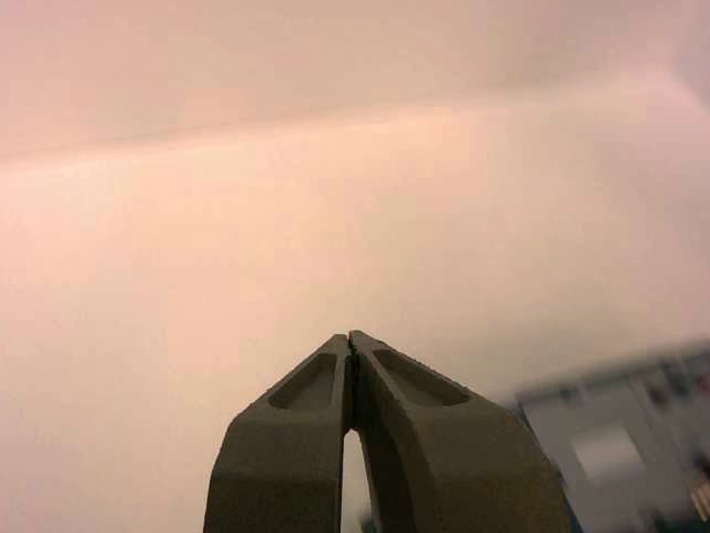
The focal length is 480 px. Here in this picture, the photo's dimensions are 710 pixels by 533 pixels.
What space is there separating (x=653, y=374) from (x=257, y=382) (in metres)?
0.346

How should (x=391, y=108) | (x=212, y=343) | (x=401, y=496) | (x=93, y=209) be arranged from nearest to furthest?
(x=401, y=496) < (x=212, y=343) < (x=93, y=209) < (x=391, y=108)

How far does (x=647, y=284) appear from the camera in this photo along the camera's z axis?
0.585m

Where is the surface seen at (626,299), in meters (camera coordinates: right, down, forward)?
(0.307, 0.037, 0.569)

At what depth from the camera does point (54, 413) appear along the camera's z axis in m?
0.415

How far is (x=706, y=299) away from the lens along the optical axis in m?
0.583

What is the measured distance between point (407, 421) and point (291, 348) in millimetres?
410

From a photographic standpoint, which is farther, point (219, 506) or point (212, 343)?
point (212, 343)

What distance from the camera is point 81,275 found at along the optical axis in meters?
0.498

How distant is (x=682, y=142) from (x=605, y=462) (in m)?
0.581

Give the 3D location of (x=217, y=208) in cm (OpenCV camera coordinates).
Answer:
(-16.7, -7.1, 57.3)

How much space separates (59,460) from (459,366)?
0.382 m

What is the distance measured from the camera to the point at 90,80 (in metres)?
0.533

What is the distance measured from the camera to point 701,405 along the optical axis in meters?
0.408

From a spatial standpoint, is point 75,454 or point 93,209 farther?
point 93,209

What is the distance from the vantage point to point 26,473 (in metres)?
0.385

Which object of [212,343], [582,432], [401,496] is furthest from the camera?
[212,343]

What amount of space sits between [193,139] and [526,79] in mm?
511

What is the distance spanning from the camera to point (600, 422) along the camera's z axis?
38.9cm

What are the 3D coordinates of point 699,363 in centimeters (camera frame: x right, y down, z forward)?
(29.3, 8.3, 43.1)

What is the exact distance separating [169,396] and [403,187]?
14.89 inches

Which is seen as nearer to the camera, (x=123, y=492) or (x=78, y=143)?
(x=123, y=492)

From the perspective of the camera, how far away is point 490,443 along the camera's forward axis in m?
0.076
